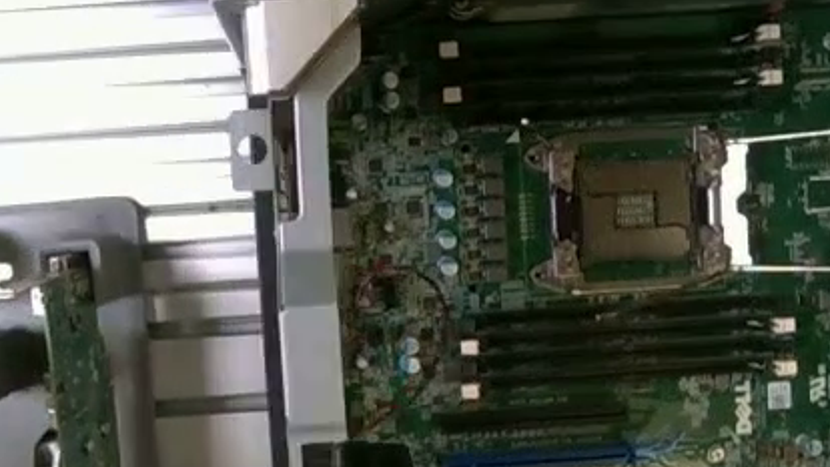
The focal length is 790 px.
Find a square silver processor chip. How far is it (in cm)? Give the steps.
Position in the image: (636, 193)
Endpoints: (553, 214), (717, 206)
Apparent size = sqrt((717 - 553)^2 + (214 - 206)^2) = 164 px
Actual size: about 7.6 cm
Depth = focal length * actual size / apparent size = 790 * 7.6 / 164 = 36.6 cm
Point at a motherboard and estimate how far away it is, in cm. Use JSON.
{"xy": [630, 245], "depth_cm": 37.2}
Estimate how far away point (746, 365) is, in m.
0.372
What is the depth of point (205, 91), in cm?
39.1
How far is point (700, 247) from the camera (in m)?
0.370
